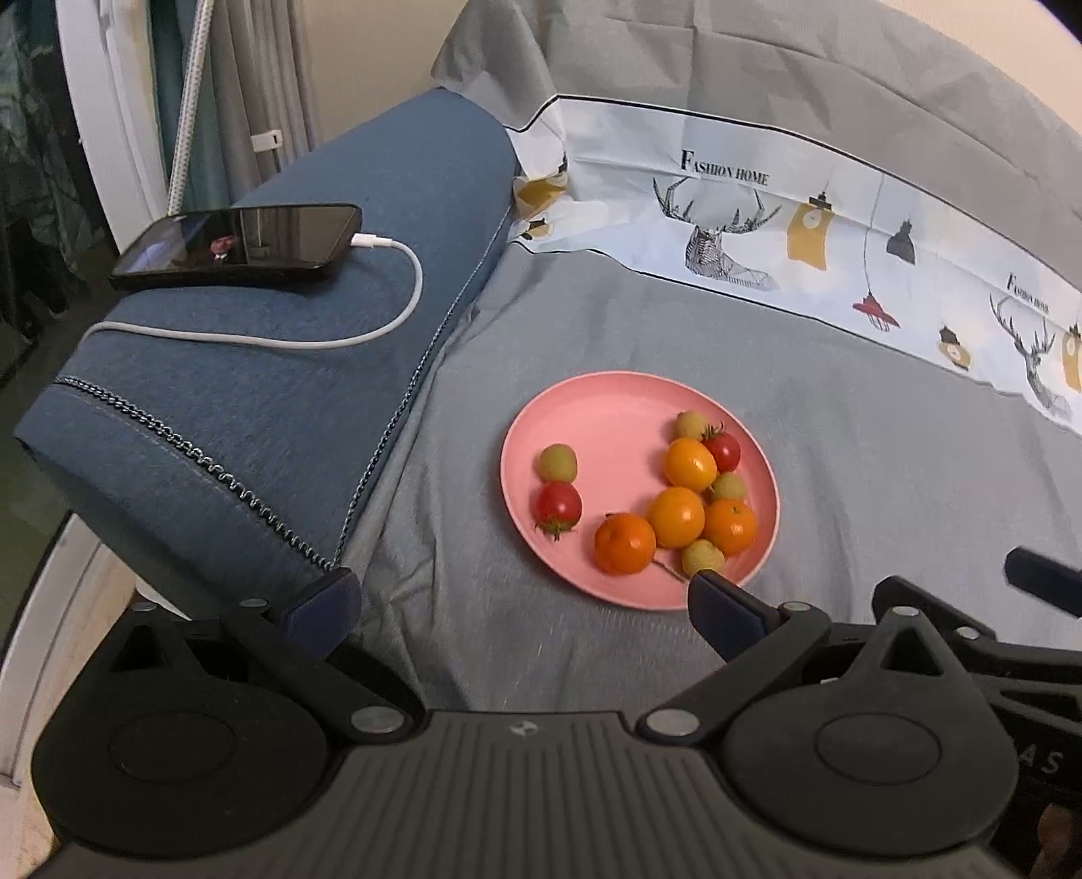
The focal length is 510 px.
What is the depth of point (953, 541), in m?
0.328
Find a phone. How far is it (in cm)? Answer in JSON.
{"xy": [268, 245], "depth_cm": 24.0}
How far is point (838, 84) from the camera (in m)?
0.429
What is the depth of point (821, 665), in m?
0.080
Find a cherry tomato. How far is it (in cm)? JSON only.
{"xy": [558, 505], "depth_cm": 31.4}
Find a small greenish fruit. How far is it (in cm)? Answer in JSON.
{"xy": [558, 465], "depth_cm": 33.7}
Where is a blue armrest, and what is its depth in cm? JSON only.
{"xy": [227, 468], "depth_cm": 19.1}
